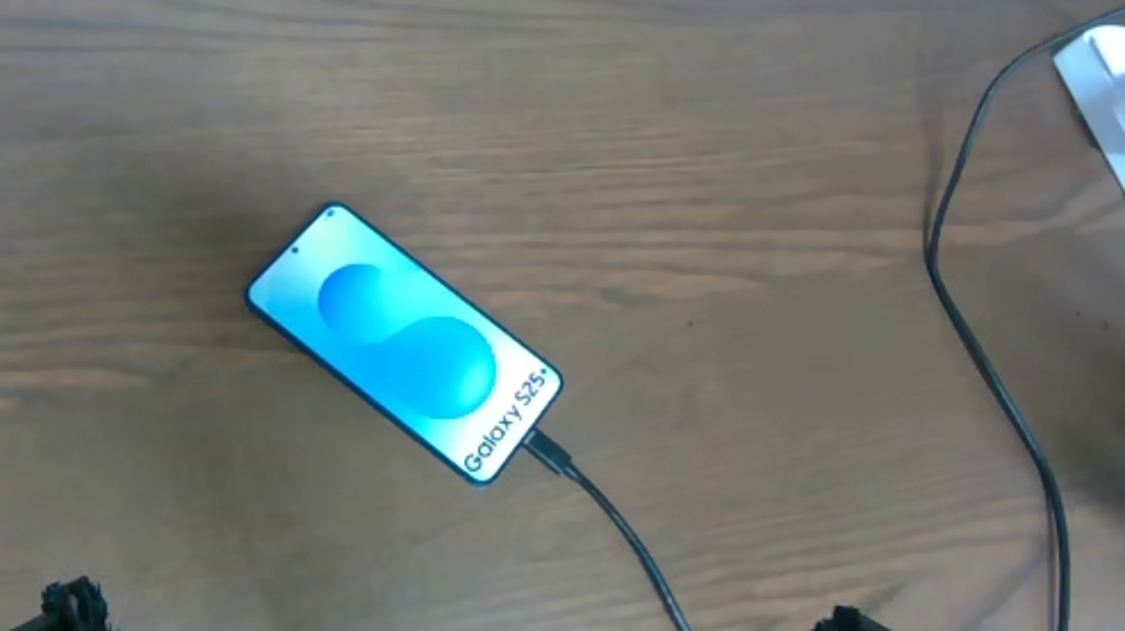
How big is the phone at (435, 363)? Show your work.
Real size ≈ 15.3 cm
Endpoints: (287, 248), (524, 433)
Size in the image = sqrt((524 - 287)^2 + (433 - 248)^2) = 301 px
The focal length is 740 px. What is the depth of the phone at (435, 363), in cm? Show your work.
Distance from the camera = focal length * real size / size in the image = 740 * 15.3 / 301 = 37.6 cm
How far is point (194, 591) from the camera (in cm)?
33.2
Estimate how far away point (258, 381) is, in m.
0.366
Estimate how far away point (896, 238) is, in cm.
46.2
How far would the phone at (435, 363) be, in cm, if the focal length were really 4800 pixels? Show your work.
Distance from the camera = focal length * real size / size in the image = 4800 * 15.3 / 301 = 244.0 cm
